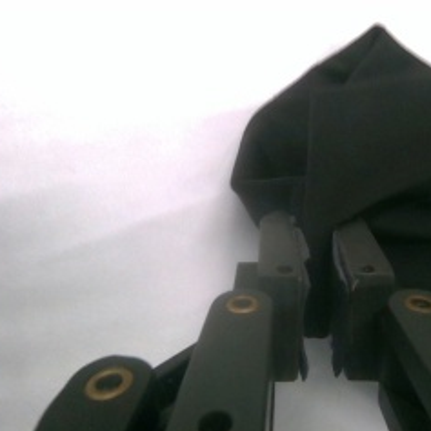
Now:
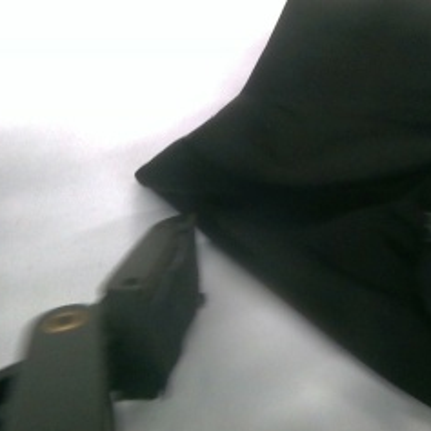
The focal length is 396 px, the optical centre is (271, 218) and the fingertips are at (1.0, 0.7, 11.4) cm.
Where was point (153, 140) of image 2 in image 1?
[152, 200]
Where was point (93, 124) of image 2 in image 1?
[95, 187]
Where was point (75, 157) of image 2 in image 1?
[82, 220]
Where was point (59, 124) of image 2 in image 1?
[63, 188]
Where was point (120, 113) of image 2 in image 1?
[120, 174]
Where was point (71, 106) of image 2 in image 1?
[73, 169]
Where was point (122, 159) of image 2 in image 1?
[126, 219]
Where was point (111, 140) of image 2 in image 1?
[114, 202]
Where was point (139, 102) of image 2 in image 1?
[135, 163]
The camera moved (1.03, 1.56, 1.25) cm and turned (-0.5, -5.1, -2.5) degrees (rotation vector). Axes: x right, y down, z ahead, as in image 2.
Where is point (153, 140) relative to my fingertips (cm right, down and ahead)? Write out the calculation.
Match in image 1: (152, 200)
Lens distortion: small
Corrected for the turn = (152, 200) rotated by (0.5, 5.1, 2.5) degrees = (190, 193)
Disparity in y = 193 - 140 = 53 px
Pixels from centre = 193 - 218 = -25 px
Depth = (focal length * move down - pixels from centre * move ahead) / disparity = (396 * 1.56 - (-25) * 1.25) / 53 = (617.76 - (-31.25)) / 53 = 649.01 / 53 = 12.2 cm
Right of the camera = (x - centre x) * depth / focal length = (153 - 271) * 12.2 / 396 = -3.6 cm
Down from the camera = (y - centre y) * depth / focal length = (140 - 218) * 12.2 / 396 = -2.4 cm
From the fingertips = (right, down, depth) - fingertips = (-3.6, -2.4, 12.2) - (1.0, 0.7, 11.4) = (-4.6, -3.1, 0.8) cm
Between the fingers? no
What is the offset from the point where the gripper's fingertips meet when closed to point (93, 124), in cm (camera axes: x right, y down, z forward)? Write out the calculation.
Match in image 1: (95, 187)
Lens distortion: small
Corrected for the turn = (95, 187) rotated by (0.5, 5.1, 2.5) degrees = (137, 178)
Disparity in y = 178 - 124 = 54 px
Pixels from centre = 178 - 218 = -40 px
Depth = (focal length * move down - pixels from centre * move ahead) / disparity = (396 * 1.56 - (-40) * 1.25) / 54 = (617.76 - (-50)) / 54 = 667.76 / 54 = 12.4 cm
Right of the camera = (x - centre x) * depth / focal length = (93 - 271) * 12.4 / 396 = -5.6 cm
Down from the camera = (y - centre y) * depth / focal length = (124 - 218) * 12.4 / 396 = -2.9 cm
From the fingertips = (right, down, depth) - fingertips = (-5.6, -2.9, 12.4) - (1.0, 0.7, 11.4) = (-6.6, -3.6, 1.0) cm
Between the fingers? no
